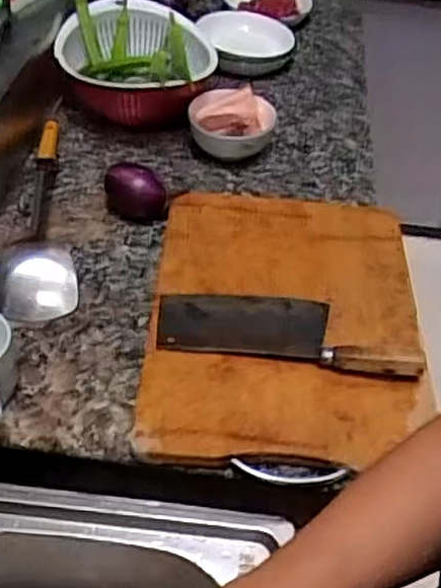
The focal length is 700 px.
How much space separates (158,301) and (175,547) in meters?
0.269

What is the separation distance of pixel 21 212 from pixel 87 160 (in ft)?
0.428

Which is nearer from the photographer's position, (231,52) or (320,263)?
(320,263)

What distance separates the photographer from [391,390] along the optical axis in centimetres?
70.0

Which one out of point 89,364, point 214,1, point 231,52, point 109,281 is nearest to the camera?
point 89,364

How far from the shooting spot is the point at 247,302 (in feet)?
2.489

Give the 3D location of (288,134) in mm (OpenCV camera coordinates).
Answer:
(102, -239, 1040)

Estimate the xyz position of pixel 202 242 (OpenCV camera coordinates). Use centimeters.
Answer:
(-2.2, -6.1, 82.9)

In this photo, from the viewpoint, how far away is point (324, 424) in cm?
66.8

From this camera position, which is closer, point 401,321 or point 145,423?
point 145,423

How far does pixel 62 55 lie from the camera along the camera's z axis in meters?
1.018

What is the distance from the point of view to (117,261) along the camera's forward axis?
837 mm

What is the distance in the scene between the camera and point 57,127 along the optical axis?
0.984 metres

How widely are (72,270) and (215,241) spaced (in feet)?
0.559

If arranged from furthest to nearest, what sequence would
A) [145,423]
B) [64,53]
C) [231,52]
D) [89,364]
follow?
[231,52] > [64,53] > [89,364] > [145,423]

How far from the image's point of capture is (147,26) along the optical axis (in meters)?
1.087

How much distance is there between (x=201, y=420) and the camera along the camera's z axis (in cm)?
65.9

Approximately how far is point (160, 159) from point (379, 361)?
44.6 centimetres

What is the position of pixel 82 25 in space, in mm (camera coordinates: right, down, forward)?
(-205, -398, 1031)

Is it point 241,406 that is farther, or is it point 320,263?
point 320,263

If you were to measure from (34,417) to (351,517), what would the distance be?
1.253 feet

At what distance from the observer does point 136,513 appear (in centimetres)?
62.5

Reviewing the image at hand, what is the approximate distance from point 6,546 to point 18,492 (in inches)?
2.04
